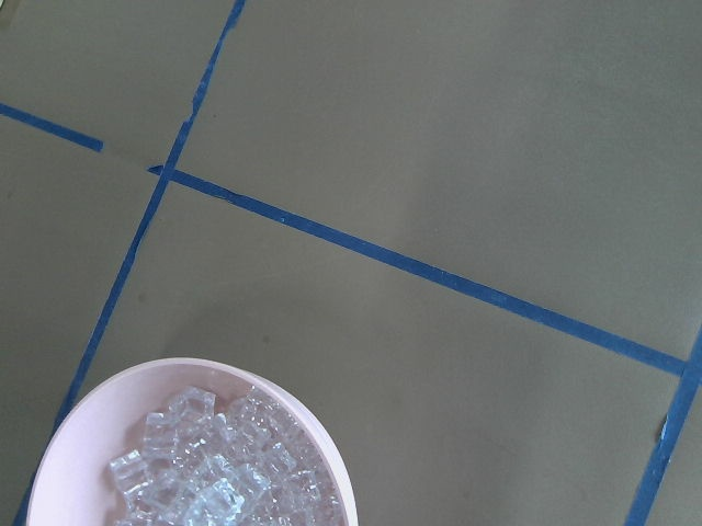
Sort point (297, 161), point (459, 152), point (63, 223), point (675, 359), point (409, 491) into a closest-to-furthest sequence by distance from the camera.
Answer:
point (675, 359) → point (409, 491) → point (459, 152) → point (297, 161) → point (63, 223)

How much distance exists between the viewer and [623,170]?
33.2cm

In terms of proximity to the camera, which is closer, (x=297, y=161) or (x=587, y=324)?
(x=587, y=324)

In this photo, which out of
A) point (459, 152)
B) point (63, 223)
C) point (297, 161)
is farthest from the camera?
point (63, 223)

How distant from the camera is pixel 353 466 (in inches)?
13.78

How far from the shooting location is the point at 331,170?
1.259 ft

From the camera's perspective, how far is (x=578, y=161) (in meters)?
0.34

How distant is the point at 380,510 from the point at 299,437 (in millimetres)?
82

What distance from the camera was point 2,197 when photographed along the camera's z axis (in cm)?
46.3

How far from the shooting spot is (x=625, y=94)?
33.8 cm

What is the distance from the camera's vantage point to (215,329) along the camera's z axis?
391 mm

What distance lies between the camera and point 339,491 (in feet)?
0.84

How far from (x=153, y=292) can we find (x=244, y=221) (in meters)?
0.10

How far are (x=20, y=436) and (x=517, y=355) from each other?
1.332 feet

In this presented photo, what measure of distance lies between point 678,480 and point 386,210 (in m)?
0.25

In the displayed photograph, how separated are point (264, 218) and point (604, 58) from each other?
0.872 ft

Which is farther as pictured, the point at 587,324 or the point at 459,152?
the point at 459,152

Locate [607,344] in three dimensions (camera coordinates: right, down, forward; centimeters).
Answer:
(16.1, 5.3, 32.1)

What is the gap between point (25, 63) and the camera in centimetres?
47.9

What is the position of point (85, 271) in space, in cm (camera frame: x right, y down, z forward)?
(-22.6, 0.8, 42.9)

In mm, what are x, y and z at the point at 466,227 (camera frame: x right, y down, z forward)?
(79, -24, 353)

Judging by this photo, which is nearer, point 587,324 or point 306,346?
point 587,324

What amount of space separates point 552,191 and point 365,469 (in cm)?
22.8
